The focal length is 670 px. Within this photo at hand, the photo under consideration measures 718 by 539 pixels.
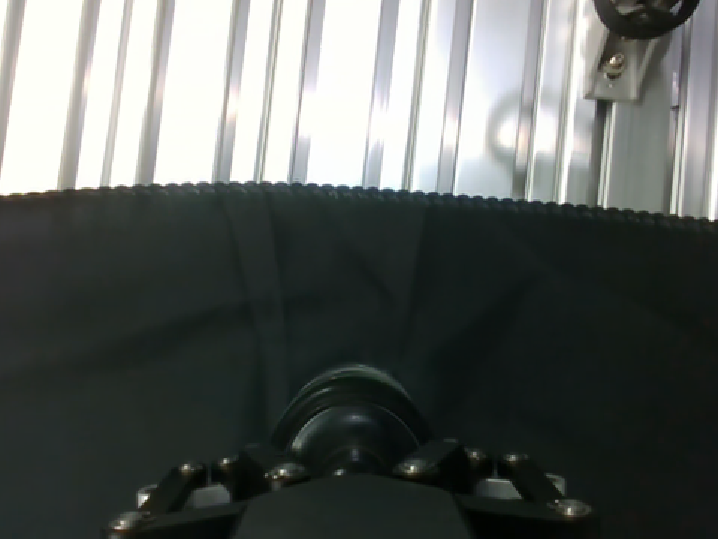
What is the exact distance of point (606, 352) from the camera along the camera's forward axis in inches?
13.88

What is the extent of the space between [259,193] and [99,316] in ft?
0.336

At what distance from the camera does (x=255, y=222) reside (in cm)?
34.9

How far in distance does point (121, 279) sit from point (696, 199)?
0.304 meters

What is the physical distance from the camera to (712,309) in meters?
0.355

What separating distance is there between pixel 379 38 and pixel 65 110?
6.68 inches

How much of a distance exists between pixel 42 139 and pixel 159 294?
102 mm

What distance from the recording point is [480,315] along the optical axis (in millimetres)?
352

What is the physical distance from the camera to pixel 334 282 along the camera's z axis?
349 mm

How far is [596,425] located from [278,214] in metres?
0.197

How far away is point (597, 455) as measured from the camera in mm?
350

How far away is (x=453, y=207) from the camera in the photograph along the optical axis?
0.354 metres

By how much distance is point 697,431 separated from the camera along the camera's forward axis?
0.351m

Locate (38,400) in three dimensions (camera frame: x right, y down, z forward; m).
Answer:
(-0.162, 0.066, 0.344)

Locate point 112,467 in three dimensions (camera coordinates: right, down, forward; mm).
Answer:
(-124, 100, 344)

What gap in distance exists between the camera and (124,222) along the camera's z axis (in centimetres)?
34.9

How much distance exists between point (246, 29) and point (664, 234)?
0.810 feet

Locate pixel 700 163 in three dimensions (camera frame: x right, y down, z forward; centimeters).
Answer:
(18.3, -5.6, 36.1)
